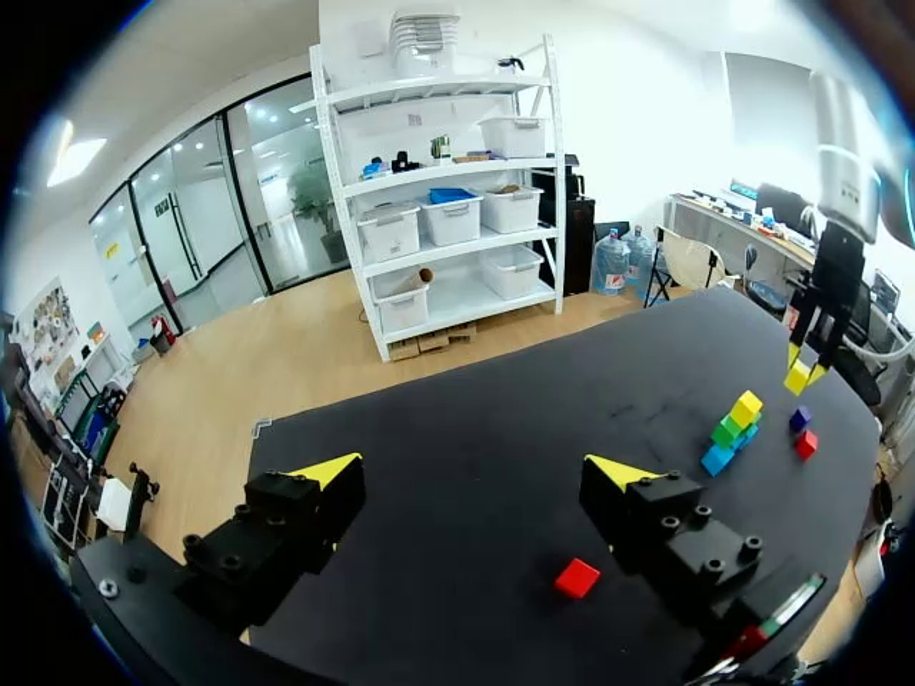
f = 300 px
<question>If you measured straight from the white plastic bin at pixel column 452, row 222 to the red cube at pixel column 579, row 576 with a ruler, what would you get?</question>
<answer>Measured in 3D, the distance from the white plastic bin at pixel column 452, row 222 to the red cube at pixel column 579, row 576 is 143.0 centimetres.</answer>
